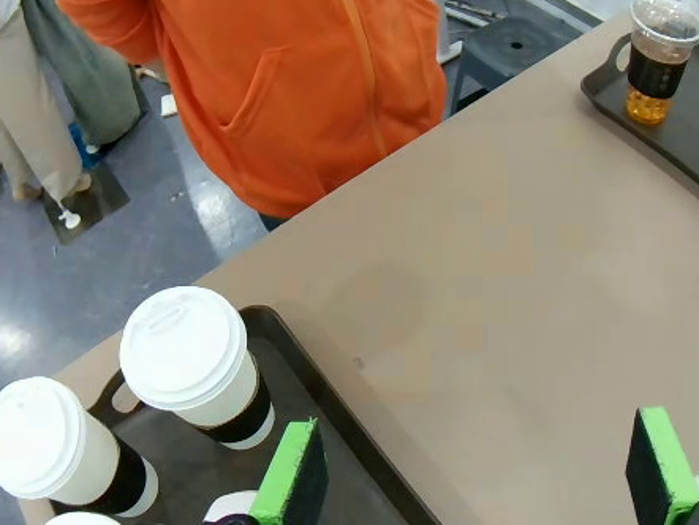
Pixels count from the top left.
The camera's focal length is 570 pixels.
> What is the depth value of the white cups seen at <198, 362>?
Relative to the camera, the white cups seen at <198, 362> sits at a depth of 36.3 centimetres.
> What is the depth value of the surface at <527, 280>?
Relative to the camera, the surface at <527, 280> sits at a depth of 56.1 centimetres.
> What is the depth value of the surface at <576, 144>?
Relative to the camera, the surface at <576, 144> sits at a depth of 65.0 centimetres.
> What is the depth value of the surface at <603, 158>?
Relative to the camera, the surface at <603, 158> sits at a depth of 63.4 centimetres.
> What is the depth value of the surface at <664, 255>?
Relative to the camera, the surface at <664, 255> sits at a depth of 55.5 centimetres.
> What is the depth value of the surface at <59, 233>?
Relative to the camera, the surface at <59, 233> sits at a depth of 185.7 centimetres.
